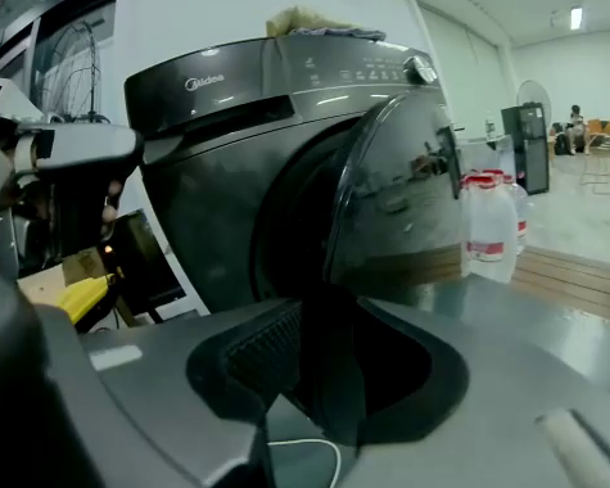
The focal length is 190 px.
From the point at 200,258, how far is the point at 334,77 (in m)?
0.300

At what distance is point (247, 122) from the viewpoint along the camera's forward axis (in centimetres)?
20.1

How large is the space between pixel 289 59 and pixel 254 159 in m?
0.144

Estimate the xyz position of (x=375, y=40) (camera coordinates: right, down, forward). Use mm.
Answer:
(111, -342, 205)

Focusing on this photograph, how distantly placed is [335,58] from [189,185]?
264 mm

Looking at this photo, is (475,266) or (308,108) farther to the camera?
(475,266)

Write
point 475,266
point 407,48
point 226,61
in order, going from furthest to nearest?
point 475,266 → point 407,48 → point 226,61

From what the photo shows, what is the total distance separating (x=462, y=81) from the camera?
1.462 m

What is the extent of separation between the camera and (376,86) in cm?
22.9

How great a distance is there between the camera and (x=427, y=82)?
0.254 meters

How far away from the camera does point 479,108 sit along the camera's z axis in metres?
1.693

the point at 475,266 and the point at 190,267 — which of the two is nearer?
the point at 190,267

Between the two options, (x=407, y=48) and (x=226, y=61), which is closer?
(x=226, y=61)

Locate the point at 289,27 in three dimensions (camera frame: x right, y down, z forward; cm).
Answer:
(-3.5, -30.6, 17.7)

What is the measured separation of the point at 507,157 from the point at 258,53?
1754 millimetres

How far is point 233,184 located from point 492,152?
1479 mm

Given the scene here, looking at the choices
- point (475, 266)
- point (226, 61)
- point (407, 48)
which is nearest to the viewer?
point (226, 61)

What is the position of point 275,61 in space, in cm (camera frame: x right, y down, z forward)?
(-4.6, -22.7, 18.1)

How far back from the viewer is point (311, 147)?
23.1cm

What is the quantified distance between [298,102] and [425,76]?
10.98 inches

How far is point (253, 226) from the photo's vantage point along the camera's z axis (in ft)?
0.787

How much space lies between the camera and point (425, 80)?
0.243 m

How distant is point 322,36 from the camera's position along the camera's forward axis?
0.183 meters
